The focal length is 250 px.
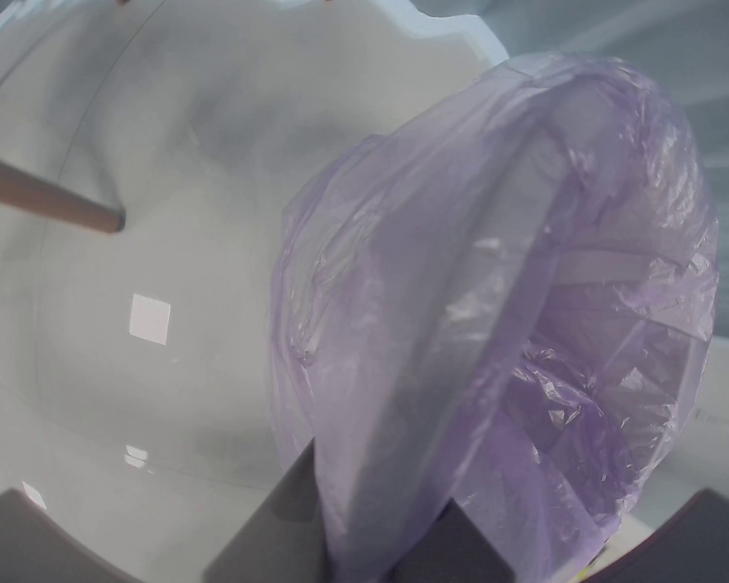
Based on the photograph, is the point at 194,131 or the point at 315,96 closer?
the point at 194,131

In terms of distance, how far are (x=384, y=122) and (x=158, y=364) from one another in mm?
397

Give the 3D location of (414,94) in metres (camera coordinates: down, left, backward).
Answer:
(-0.267, -0.070, -0.281)

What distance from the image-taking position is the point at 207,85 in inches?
8.29

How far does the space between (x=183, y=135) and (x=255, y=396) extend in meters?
0.314

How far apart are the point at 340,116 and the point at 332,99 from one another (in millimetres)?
26

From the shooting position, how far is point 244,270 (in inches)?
9.83

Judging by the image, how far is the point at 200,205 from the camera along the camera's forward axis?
0.751ft

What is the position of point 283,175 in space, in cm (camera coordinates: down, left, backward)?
(-12.8, 8.8, -25.2)

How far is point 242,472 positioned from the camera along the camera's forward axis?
26.2 centimetres

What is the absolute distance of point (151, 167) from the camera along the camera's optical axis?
20.5cm

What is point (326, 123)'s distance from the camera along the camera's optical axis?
25.7 cm

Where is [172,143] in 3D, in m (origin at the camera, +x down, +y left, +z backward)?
(-0.168, 0.214, -0.210)

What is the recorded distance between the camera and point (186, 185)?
221mm

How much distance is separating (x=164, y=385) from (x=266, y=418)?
13.0 cm

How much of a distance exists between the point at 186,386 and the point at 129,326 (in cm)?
9.7

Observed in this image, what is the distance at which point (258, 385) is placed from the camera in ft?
0.861

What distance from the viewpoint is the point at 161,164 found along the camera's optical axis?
209 millimetres

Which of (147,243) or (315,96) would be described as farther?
(315,96)

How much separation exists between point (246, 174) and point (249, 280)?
11.6cm
